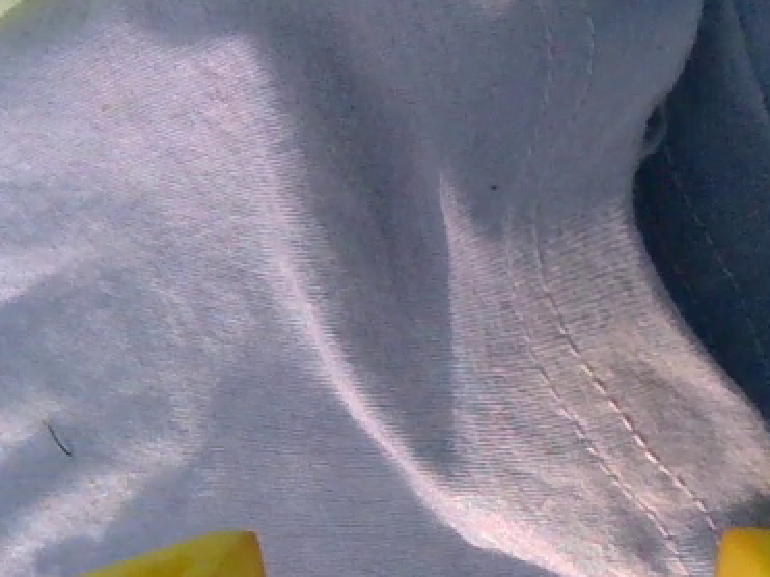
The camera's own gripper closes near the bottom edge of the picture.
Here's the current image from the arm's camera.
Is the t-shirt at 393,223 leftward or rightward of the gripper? Left.
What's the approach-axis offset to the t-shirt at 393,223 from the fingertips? 5.1 centimeters.
